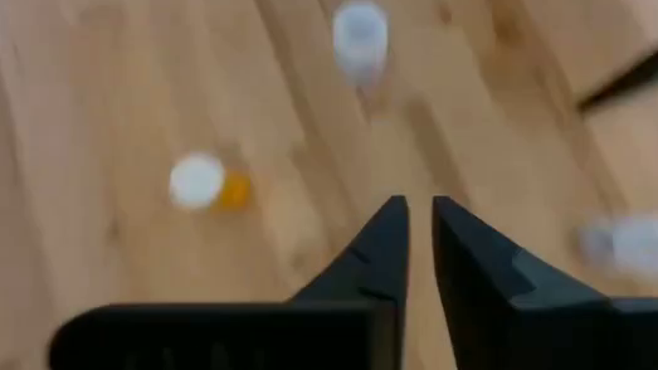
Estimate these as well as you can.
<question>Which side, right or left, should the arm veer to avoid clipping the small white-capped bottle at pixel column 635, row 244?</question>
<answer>left</answer>
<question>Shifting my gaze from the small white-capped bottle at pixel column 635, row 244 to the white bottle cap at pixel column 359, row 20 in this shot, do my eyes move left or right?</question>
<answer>left</answer>
